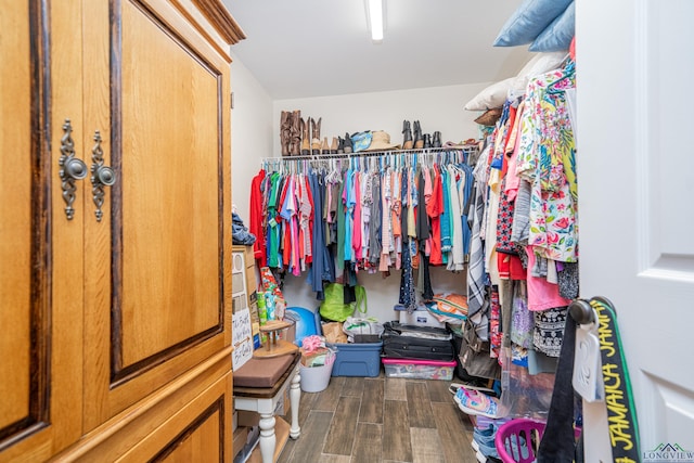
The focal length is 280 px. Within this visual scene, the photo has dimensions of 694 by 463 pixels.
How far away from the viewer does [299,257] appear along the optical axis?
7.70ft

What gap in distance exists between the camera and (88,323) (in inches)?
17.4

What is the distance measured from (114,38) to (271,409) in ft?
4.57

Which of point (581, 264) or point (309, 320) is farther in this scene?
point (309, 320)

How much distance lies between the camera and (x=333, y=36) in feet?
6.43

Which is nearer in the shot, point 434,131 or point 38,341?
point 38,341

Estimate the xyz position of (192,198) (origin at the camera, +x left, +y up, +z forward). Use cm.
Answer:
(38, 8, 69)

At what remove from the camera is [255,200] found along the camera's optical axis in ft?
7.86

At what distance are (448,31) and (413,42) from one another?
24 centimetres

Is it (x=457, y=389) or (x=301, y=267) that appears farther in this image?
(x=301, y=267)

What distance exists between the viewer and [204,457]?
2.34 feet

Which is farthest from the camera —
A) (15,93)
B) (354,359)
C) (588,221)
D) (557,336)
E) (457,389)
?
(354,359)

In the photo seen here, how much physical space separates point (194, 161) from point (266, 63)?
201cm

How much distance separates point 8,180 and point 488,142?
200 centimetres

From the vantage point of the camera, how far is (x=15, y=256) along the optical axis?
1.18ft

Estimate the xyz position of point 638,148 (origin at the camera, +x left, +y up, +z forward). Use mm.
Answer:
(-474, 136, 456)

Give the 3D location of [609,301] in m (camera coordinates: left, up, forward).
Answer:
(-0.48, -0.13, 0.51)

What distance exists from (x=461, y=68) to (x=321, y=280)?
2.16 meters

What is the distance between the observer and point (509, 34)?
4.15 ft

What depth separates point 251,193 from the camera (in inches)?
95.9

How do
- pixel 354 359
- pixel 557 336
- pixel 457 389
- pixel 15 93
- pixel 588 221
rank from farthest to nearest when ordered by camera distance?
pixel 354 359, pixel 457 389, pixel 557 336, pixel 588 221, pixel 15 93

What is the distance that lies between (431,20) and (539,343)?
1958mm

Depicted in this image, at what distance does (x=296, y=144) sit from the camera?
263 cm
